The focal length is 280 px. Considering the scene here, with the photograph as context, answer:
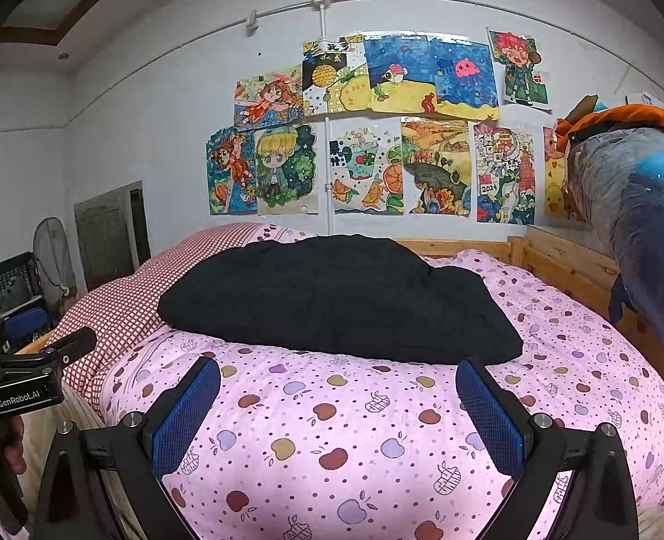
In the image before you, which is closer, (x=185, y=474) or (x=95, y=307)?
(x=185, y=474)

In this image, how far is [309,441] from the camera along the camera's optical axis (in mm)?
188

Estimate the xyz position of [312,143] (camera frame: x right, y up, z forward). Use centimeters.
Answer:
(-7.3, 47.1, 98.5)

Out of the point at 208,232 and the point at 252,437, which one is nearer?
the point at 252,437

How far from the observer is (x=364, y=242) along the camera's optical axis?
511 millimetres

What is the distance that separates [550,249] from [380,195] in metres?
0.621

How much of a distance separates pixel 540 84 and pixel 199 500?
1427 mm

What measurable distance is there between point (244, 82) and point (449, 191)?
94.3 cm

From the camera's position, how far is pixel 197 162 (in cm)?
110.4

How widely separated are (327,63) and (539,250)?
101.7 centimetres

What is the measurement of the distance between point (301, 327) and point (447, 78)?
1.017 meters

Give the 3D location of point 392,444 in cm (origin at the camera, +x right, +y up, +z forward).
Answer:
(4.6, -13.2, 18.2)

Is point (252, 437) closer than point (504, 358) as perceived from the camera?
Yes

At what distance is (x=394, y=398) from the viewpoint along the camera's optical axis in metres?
0.228

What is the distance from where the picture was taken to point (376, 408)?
0.217 m

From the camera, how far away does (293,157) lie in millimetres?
1015

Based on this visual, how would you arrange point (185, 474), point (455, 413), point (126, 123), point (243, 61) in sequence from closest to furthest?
point (185, 474) < point (455, 413) < point (243, 61) < point (126, 123)

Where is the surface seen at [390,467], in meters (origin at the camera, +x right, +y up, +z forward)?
(0.042, -0.142, 0.164)

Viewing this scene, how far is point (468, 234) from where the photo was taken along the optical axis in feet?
3.134

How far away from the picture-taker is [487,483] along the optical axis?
0.138m

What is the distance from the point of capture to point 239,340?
0.359 metres

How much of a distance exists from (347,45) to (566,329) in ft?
3.728

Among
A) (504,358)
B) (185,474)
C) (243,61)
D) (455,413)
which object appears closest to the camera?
(185,474)
